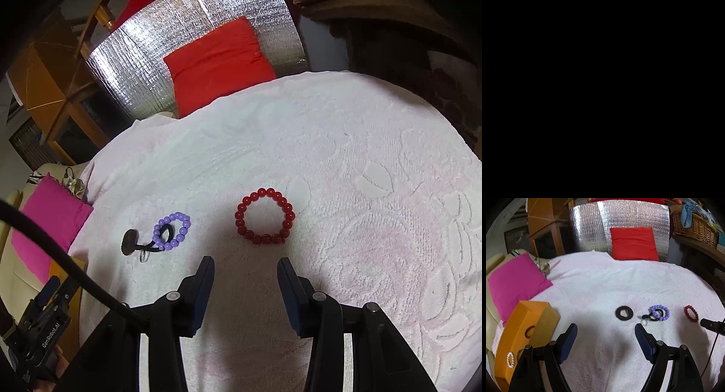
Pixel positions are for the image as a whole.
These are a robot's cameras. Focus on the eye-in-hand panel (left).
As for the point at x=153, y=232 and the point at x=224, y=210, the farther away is the point at x=153, y=232.
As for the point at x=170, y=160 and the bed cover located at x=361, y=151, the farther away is the point at x=170, y=160.
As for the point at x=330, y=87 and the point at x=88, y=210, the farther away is the point at x=88, y=210.
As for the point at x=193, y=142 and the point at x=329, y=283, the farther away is the point at x=193, y=142.
